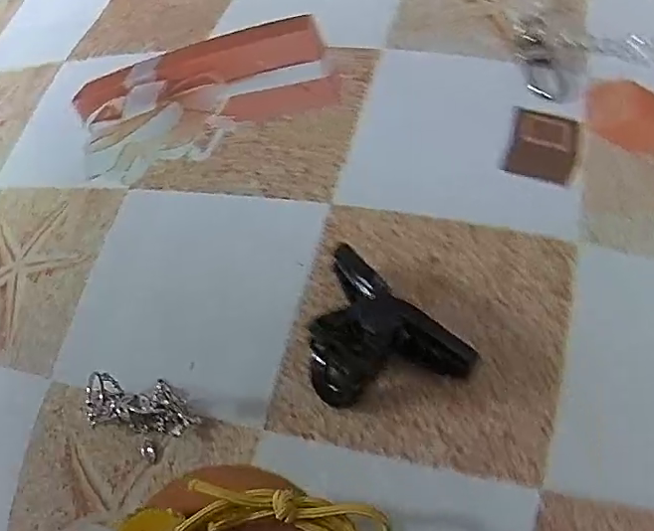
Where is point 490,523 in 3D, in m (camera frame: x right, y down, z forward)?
(0.035, 0.055, 0.120)

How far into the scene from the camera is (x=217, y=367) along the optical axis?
15.1cm

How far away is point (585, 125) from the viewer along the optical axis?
167 mm

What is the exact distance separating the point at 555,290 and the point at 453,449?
4.7 cm

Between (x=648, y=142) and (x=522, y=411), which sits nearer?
(x=522, y=411)

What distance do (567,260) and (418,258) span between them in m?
0.038

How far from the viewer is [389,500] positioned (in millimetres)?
127

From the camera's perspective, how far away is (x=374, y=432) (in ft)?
0.444

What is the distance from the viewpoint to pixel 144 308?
0.164m

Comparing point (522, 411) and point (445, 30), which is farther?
point (445, 30)

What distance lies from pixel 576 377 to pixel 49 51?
244 millimetres

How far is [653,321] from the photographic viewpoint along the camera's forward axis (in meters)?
0.135

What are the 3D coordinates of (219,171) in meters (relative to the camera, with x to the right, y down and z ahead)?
(-0.032, -0.029, 0.182)

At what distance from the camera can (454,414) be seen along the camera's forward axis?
0.439 feet

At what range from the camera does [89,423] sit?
0.494ft

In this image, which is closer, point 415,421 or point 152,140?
point 415,421

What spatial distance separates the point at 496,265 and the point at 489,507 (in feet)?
0.197
